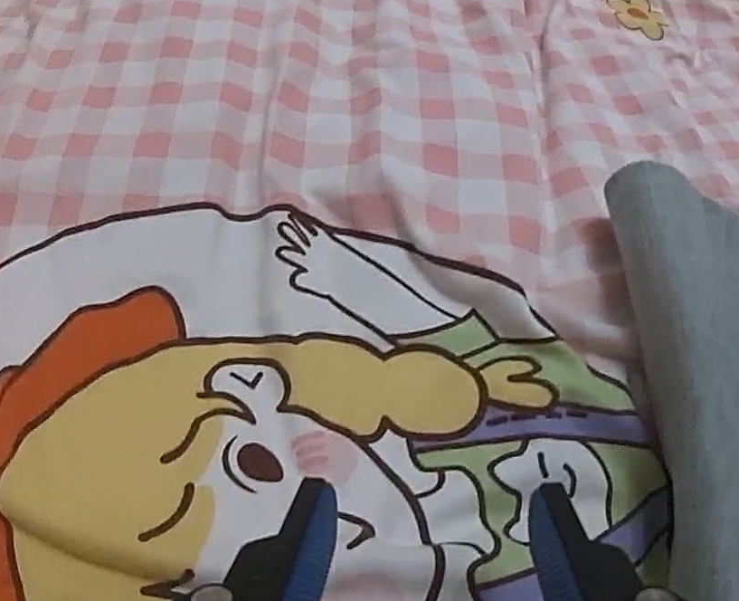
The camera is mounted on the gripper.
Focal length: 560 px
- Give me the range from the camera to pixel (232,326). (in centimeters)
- Somewhere near 20.1 cm.
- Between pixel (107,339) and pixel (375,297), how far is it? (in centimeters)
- Looks like 10.3 cm.
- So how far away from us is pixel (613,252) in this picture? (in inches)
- About 8.8 in from the camera.
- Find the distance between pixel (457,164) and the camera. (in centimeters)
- 24.0 cm or so.
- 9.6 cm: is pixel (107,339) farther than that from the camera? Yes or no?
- yes
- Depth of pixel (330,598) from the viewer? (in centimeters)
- Depth: 13.9 cm.
